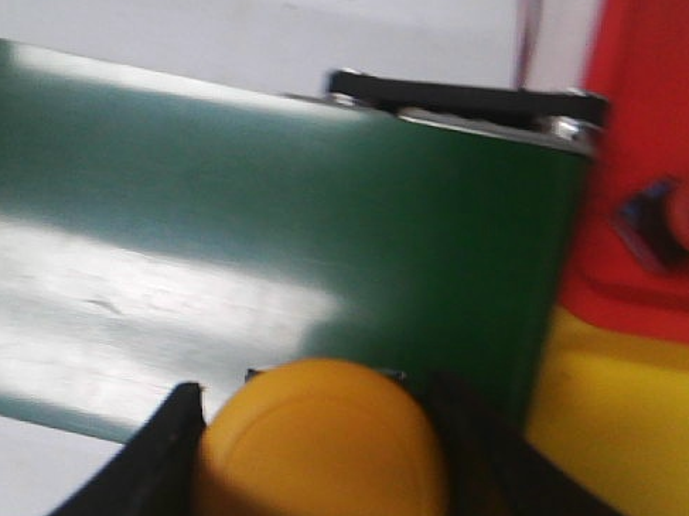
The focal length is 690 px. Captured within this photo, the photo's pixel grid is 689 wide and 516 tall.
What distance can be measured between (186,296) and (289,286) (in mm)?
41

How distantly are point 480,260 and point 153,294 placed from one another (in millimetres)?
129

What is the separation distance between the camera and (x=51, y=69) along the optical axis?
0.284m

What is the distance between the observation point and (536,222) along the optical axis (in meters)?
0.276

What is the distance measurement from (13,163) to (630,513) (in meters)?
0.311

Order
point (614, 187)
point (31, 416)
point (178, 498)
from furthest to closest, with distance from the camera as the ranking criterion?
point (614, 187) > point (31, 416) > point (178, 498)

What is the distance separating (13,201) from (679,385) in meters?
0.306

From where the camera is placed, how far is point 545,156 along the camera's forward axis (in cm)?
27.8

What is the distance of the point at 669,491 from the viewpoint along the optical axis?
1.085ft

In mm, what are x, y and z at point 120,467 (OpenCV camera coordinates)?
(-27, 26, 85)

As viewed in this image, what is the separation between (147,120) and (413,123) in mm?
108

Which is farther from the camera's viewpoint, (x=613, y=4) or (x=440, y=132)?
(x=613, y=4)

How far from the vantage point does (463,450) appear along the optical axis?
0.091m

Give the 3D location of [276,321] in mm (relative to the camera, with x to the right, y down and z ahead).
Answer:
(-27, 25, 272)

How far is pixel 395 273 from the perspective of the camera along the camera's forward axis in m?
0.274

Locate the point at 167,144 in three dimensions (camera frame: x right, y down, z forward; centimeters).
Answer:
(-7.2, -4.6, 28.0)

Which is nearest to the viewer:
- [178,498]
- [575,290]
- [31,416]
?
[178,498]

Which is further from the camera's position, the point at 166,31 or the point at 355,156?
the point at 166,31

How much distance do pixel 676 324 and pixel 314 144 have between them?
6.77 inches

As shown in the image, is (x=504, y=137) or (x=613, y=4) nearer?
(x=504, y=137)

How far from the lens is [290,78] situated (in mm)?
357

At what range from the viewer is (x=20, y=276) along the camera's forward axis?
275 mm

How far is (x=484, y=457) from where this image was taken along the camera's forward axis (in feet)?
0.284
